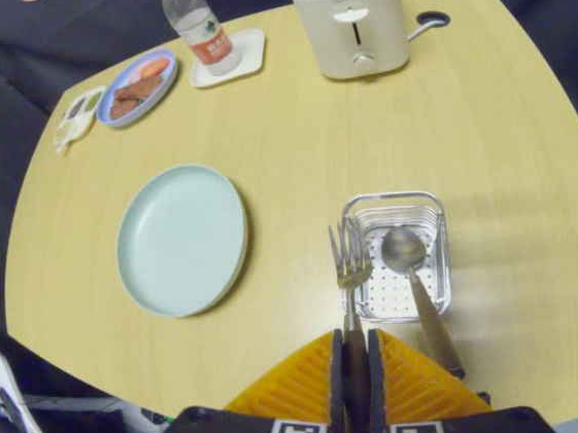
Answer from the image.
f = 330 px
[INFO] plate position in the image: (x=182, y=238)
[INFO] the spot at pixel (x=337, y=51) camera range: 35.4 cm
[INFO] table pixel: (x=498, y=122)
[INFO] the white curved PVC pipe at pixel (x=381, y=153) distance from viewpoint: no white curved PVC pipe visible
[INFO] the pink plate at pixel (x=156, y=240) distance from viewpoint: not in frame
